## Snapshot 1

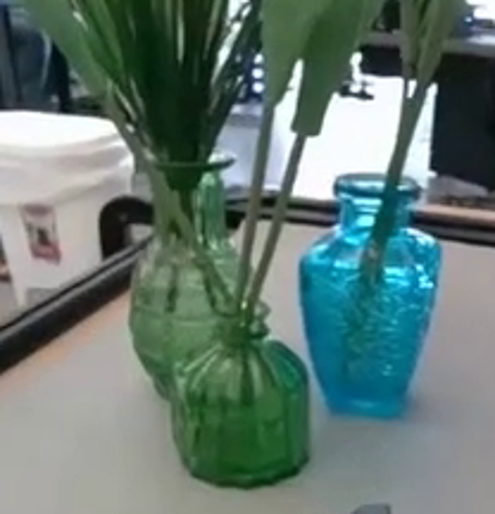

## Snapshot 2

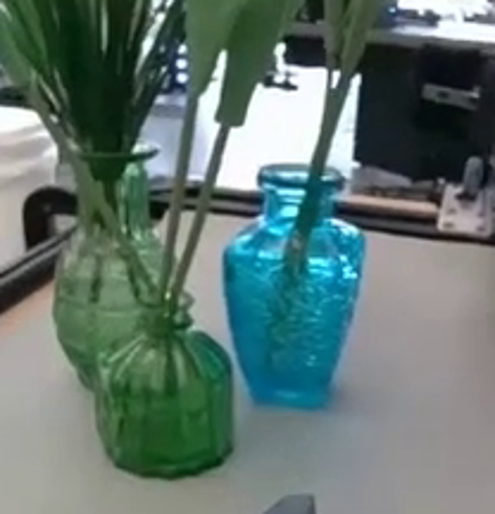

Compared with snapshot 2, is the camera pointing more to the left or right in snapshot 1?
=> left
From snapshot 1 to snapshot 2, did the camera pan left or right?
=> right
